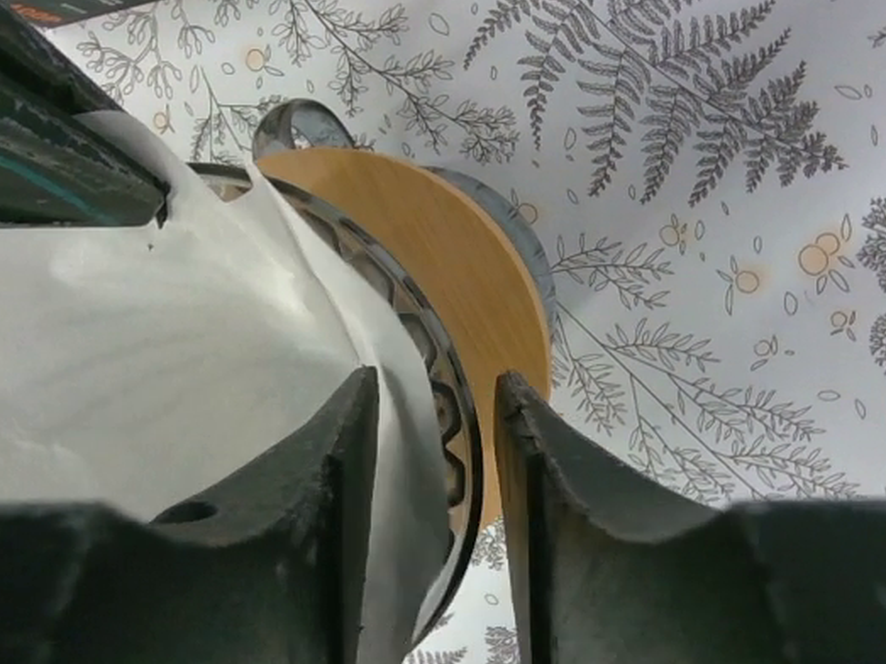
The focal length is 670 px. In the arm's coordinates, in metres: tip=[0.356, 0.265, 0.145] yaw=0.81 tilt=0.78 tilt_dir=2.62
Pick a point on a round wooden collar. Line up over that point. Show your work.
Round wooden collar: at (478, 287)
Spot straight below the gripper: (434, 385)
Error right in the image ≈ 0.006 m
Error up in the image ≈ 0.020 m
Image right, in the arm's axes = (cos(yaw), sin(yaw)) = (cos(0.81), sin(0.81)) = (0.689, 0.724)
Image up, in the arm's axes = (-sin(yaw), cos(yaw)) = (-0.724, 0.689)
Move = error right × image right + error up × image up = 0.006 × (0.689, 0.724) + 0.020 × (-0.724, 0.689) = (-0.010, 0.018) m
Goal = tip + move = (0.356, 0.265) + (-0.010, 0.018) = (0.346, 0.283) m
Length of the move = √((-0.010)² + 0.018²) = 0.021 m
Lined up before moving (within 0.02 m)? 0.021 ≥ 0.02, so no
